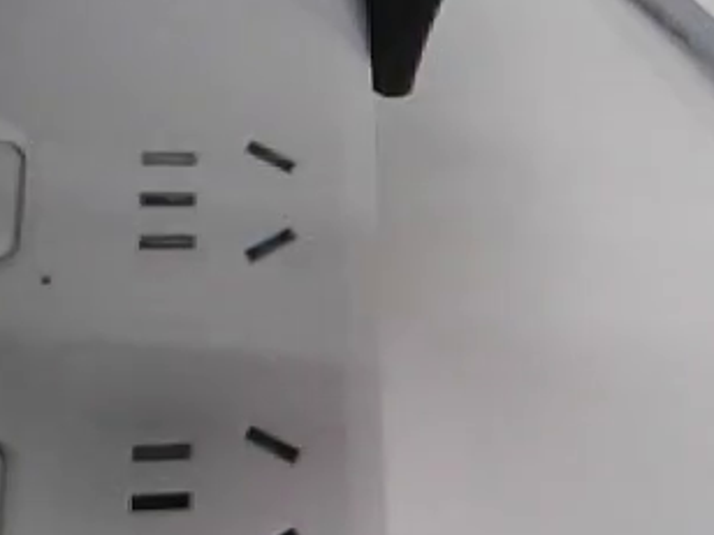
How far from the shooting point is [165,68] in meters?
0.17

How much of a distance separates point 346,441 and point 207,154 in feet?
0.15

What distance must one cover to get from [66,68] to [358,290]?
5.4 cm

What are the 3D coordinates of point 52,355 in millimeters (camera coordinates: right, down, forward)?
(-41, 12, 158)

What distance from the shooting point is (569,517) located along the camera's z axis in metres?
0.19

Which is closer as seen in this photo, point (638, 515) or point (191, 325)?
point (191, 325)

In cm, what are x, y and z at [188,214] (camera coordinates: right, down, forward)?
(-2.4, -0.8, 16.5)

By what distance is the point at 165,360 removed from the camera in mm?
159

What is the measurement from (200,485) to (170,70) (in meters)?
0.06

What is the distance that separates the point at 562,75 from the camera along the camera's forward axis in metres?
0.21

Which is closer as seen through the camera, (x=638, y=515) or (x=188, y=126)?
(x=188, y=126)

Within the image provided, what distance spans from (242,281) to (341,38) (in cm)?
4.2

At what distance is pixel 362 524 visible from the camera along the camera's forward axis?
156 millimetres

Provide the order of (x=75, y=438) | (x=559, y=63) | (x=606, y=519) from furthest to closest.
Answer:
1. (x=559, y=63)
2. (x=606, y=519)
3. (x=75, y=438)

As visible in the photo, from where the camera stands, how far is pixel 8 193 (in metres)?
0.16

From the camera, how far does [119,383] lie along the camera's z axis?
0.16 metres

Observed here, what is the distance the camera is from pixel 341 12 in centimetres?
17.8

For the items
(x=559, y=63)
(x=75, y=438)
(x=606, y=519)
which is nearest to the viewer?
(x=75, y=438)

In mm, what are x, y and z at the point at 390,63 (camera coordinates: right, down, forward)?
(5, -32, 176)

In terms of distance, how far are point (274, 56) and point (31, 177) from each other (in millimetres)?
40

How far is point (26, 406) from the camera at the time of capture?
0.16 metres

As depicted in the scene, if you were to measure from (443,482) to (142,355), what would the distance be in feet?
0.19
